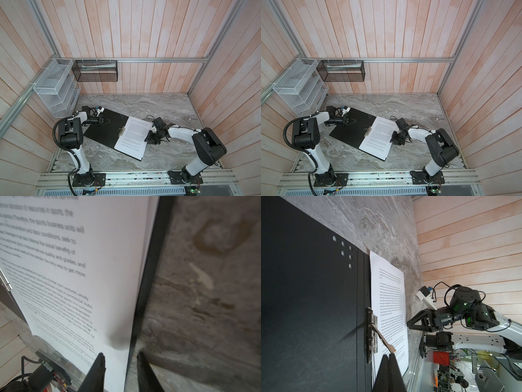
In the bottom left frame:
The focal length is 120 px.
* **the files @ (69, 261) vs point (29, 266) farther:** Point (29, 266).
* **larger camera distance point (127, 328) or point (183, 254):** Point (127, 328).
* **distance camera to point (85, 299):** 3.4 in.
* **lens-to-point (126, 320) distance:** 3.1 in.
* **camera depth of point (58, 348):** 8.2 in.
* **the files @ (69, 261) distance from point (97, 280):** 0.9 in.
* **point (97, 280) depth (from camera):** 2.8 in.
